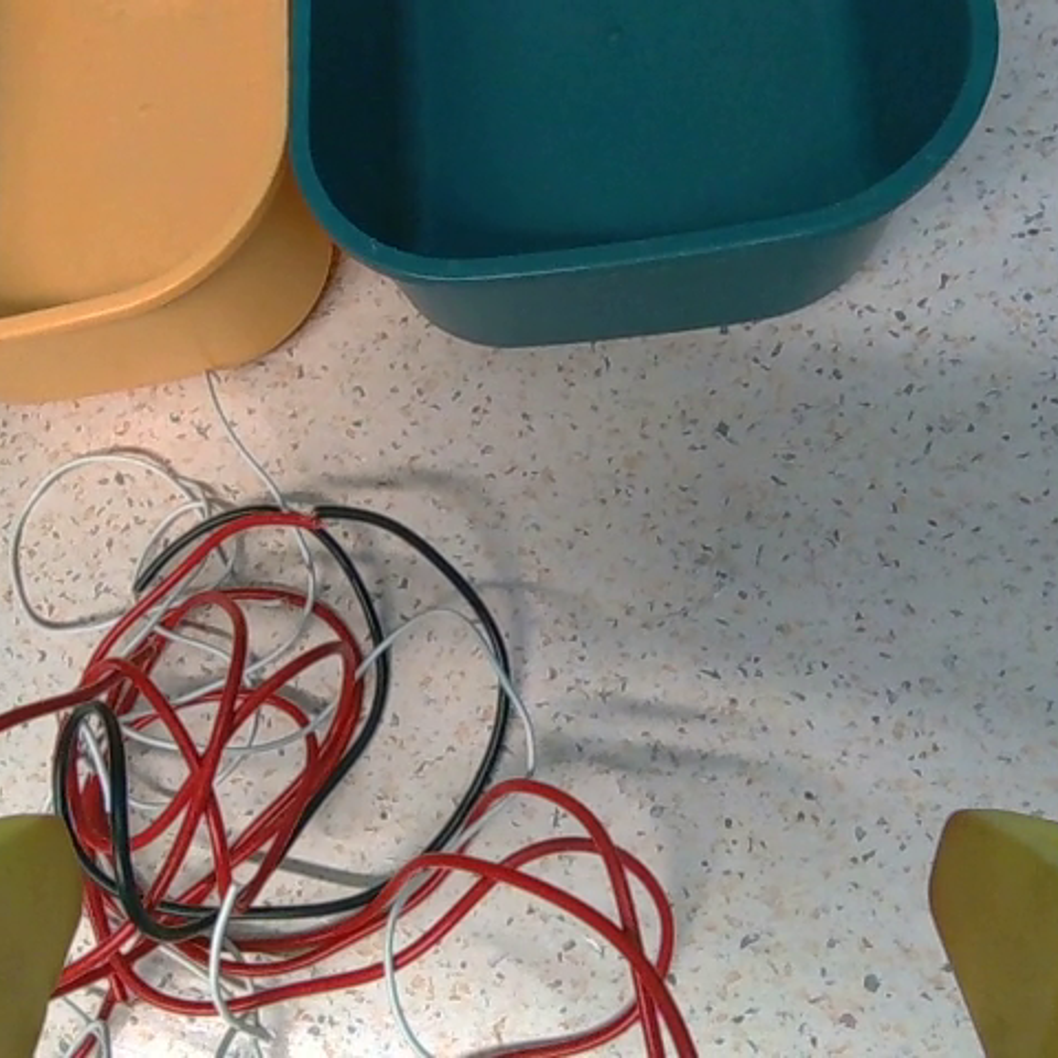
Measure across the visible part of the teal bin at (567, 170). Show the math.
Real span ~ 14.4 cm
Opposite edges: (298, 173), (935, 173)
Span in the image = 935 - 298 = 637 px
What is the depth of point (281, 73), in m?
0.221
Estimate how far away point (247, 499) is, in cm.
26.8
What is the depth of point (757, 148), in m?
0.257
